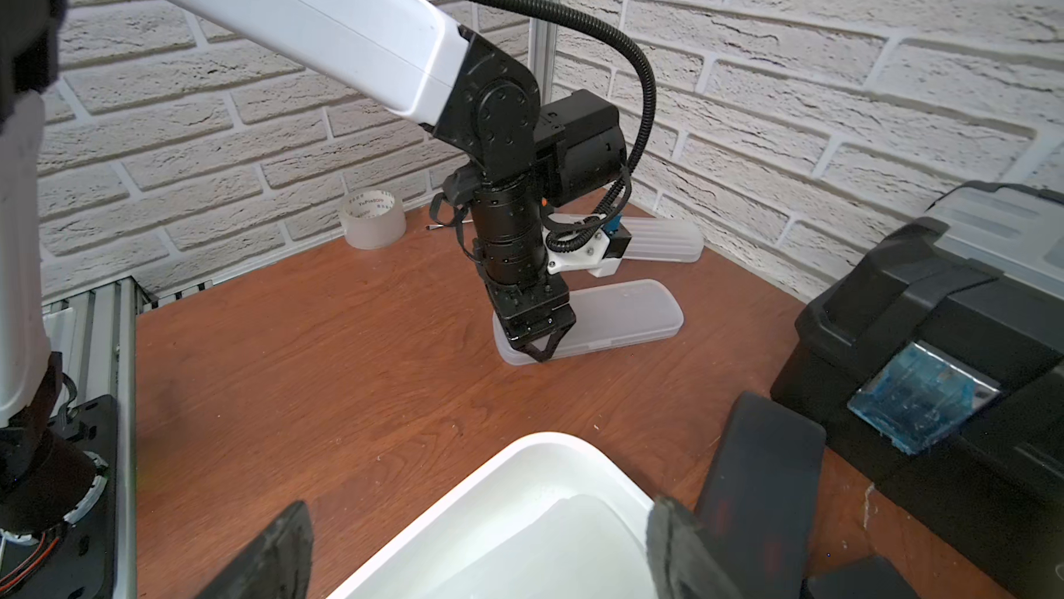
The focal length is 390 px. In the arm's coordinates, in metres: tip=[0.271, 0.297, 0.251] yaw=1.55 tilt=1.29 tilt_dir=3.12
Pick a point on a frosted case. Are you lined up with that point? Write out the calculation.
Frosted case: pixel (625, 315)
Where the gripper would land if lowered straight down: below the image
Gap right in the image ~ 0.162 m
Gap up in the image ~ 0.296 m
Image right, in the arm's axes = (cos(yaw), sin(yaw)) = (cos(1.55), sin(1.55)) = (0.021, 1.000)
Image up, in the arm's axes = (-sin(yaw), cos(yaw)) = (-1.000, 0.021)
Move = gap right * image right + gap up * image up = 0.162 * (0.021, 1.000) + 0.296 * (-1.000, 0.021) = (-0.293, 0.168) m
Goal = tip + move = (0.271, 0.297) + (-0.293, 0.168) = (-0.022, 0.465) m
Length of the move = sqrt((-0.293)**2 + 0.168**2) = 0.338 m
Lined up (within 0.02 m)? 0.338 >= 0.02, so no
